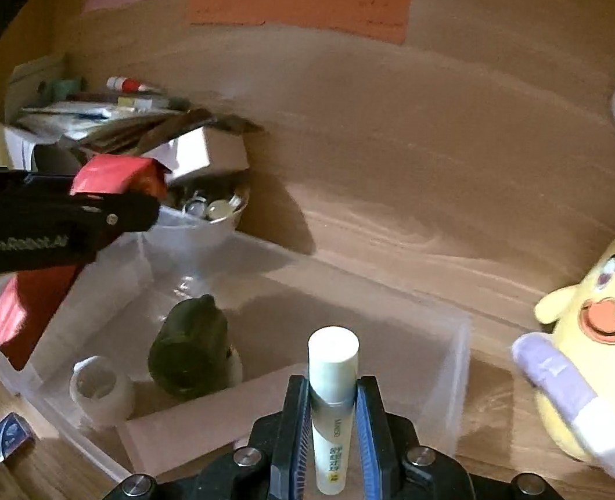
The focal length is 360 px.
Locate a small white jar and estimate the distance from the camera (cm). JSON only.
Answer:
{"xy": [100, 391], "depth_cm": 17.0}

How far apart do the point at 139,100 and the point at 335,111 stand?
185 millimetres

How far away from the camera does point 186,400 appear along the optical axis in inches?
7.04

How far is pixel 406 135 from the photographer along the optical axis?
272mm

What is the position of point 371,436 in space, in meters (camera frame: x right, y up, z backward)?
(0.015, -0.046, -0.078)

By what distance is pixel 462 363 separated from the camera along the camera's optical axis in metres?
0.159

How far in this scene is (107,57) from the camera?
0.341 metres

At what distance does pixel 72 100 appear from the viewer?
297 millimetres

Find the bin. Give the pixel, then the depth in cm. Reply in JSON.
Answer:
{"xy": [460, 356], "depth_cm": 16.4}

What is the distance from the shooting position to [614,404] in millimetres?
128

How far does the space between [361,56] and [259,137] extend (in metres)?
0.120

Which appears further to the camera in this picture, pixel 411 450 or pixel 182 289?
pixel 182 289

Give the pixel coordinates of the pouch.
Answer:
(45, 274)

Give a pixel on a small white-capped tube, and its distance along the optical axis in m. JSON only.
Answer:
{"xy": [332, 408], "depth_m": 0.110}

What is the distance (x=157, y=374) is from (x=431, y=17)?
0.992ft

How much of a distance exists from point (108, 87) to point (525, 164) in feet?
1.428

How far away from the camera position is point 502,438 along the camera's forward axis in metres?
0.197

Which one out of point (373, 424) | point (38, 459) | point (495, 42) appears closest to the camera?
point (373, 424)

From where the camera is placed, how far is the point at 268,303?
24.7 centimetres

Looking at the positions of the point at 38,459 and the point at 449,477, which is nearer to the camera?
the point at 449,477

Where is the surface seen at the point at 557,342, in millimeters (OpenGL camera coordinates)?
(170, -58, -194)
